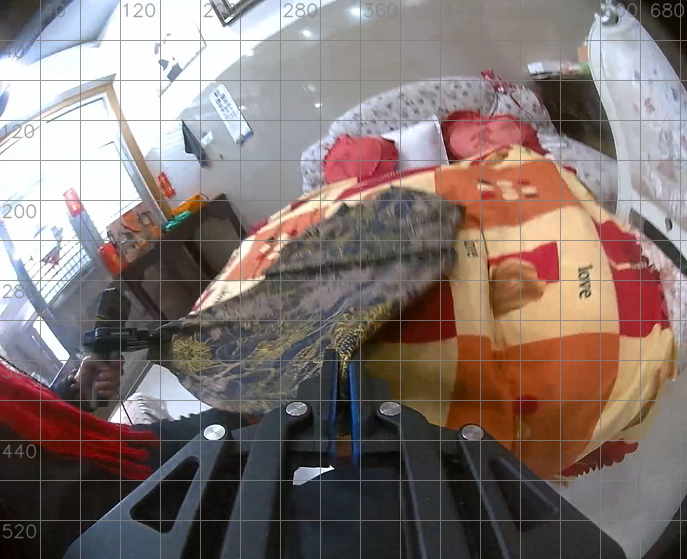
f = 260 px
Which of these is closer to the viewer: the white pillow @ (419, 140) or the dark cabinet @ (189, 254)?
white pillow
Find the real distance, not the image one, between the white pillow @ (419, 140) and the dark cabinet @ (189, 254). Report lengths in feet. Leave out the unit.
8.0
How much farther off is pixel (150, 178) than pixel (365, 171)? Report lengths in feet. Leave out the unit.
3.4
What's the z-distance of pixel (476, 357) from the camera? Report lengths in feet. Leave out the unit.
0.8
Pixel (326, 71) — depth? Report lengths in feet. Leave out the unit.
3.9
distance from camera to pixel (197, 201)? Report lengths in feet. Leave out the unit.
6.1
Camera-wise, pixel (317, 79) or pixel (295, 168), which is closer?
pixel (317, 79)
